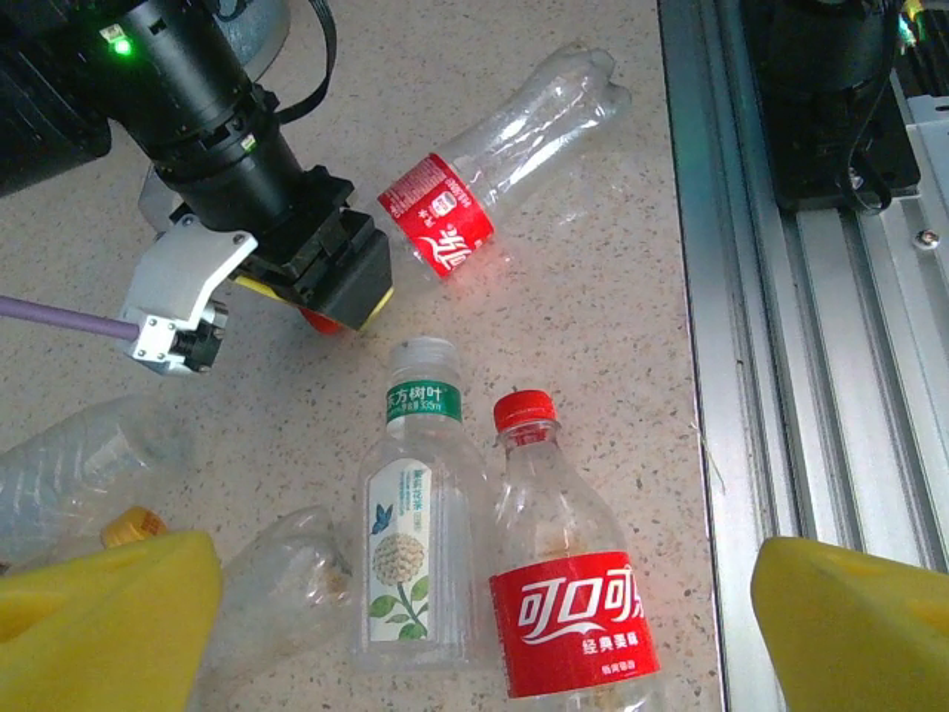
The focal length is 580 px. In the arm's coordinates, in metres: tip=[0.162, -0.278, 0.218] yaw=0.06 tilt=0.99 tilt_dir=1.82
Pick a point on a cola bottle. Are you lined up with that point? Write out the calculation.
Cola bottle: pixel (571, 595)
Spot straight below the gripper: (587, 622)
Gap right in the picture ~ -0.005 m
Gap up in the picture ~ 0.010 m
Picture right, in the arm's axes = (cos(yaw), sin(yaw)) = (cos(0.06), sin(0.06)) = (0.998, 0.060)
Picture up, in the arm's axes = (-sin(yaw), cos(yaw)) = (-0.060, 0.998)
Move = gap right * picture right + gap up * picture up = -0.005 * (0.998, 0.060) + 0.010 * (-0.060, 0.998) = (-0.006, 0.010) m
Goal = tip + move = (0.162, -0.278) + (-0.006, 0.010) = (0.156, -0.268) m
Length of the move = sqrt((-0.006)**2 + 0.010**2) = 0.012 m
Lined up (within 0.02 m)? 0.012 < 0.02, so yes
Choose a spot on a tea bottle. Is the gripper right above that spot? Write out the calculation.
Tea bottle: pixel (408, 551)
Spot straight below the gripper: (587, 622)
Gap right in the picture ~ -0.073 m
Gap up in the picture ~ 0.028 m
Picture right, in the arm's axes = (cos(yaw), sin(yaw)) = (cos(0.06), sin(0.06)) = (0.998, 0.060)
Picture up, in the arm's axes = (-sin(yaw), cos(yaw)) = (-0.060, 0.998)
Move = gap right * picture right + gap up * picture up = -0.073 * (0.998, 0.060) + 0.028 * (-0.060, 0.998) = (-0.075, 0.024) m
Goal = tip + move = (0.162, -0.278) + (-0.075, 0.024) = (0.087, -0.254) m
Length of the move = sqrt((-0.075)**2 + 0.024**2) = 0.079 m
Lined up (within 0.02 m)? 0.079 >= 0.02, so no
